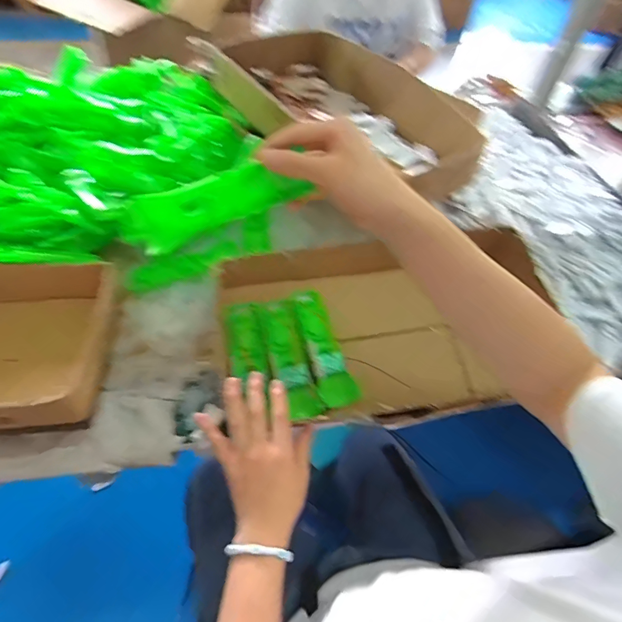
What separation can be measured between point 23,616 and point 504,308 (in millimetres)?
1365

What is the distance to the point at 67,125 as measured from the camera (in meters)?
0.764

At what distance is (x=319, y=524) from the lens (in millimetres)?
1175

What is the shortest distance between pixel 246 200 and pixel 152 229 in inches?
3.60

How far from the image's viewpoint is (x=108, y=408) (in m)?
0.519

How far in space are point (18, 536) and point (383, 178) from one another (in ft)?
4.525

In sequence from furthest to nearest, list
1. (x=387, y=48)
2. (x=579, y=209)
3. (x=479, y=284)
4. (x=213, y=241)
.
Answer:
(x=387, y=48) > (x=579, y=209) > (x=213, y=241) > (x=479, y=284)

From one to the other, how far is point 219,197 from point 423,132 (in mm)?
416

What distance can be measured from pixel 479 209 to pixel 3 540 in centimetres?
141.0

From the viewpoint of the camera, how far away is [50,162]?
27.98 inches

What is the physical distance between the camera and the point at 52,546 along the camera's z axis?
1191 mm

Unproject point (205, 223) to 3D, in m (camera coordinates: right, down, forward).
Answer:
(-0.097, -0.081, 0.384)

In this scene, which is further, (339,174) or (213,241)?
(213,241)

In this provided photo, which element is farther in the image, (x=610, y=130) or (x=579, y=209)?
(x=610, y=130)

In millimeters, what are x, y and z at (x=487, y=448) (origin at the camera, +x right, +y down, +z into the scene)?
(489, 381, 1162)

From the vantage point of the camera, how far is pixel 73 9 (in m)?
1.279

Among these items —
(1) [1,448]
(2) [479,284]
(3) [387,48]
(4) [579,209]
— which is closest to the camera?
(2) [479,284]

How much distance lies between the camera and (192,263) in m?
0.617

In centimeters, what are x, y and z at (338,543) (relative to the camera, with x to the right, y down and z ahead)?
(7.5, 63.8, 115.1)

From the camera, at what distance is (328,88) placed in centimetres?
72.8

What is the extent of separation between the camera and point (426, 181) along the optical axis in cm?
66.3

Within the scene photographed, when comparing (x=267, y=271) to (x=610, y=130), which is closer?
(x=267, y=271)

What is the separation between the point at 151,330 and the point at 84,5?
128.7 centimetres
